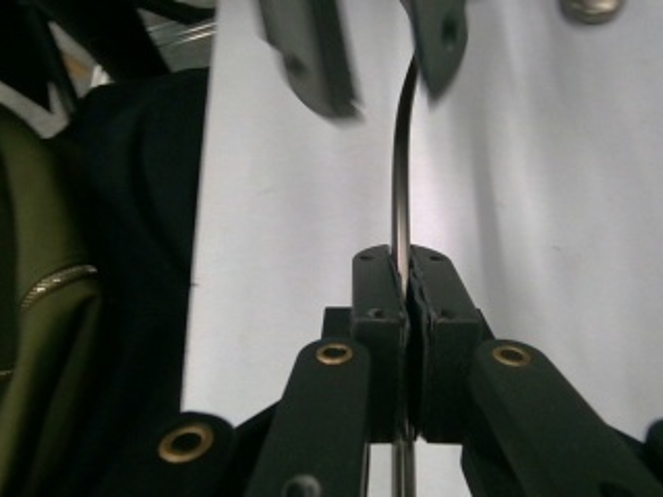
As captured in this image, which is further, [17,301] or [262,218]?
[17,301]

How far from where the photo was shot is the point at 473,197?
0.149 m

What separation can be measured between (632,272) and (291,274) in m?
0.108

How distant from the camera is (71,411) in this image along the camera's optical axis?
0.245 meters

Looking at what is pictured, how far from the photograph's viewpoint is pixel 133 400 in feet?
0.866

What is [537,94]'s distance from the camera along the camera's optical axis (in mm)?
154

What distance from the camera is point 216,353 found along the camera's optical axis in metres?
0.163

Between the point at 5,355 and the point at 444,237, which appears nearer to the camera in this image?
the point at 444,237

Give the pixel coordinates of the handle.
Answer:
(400, 156)

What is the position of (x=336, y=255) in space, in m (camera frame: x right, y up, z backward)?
(0.002, -0.003, -0.159)

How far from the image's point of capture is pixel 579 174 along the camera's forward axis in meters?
0.140

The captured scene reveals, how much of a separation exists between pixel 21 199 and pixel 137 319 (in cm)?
9.2

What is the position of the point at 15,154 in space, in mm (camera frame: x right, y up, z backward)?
(-182, 55, -267)

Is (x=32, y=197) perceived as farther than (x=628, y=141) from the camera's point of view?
Yes

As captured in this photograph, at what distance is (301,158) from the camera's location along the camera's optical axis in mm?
179

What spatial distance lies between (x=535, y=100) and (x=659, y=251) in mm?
64

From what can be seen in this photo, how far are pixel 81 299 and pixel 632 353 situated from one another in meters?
0.250

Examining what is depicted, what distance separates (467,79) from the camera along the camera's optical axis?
0.544ft
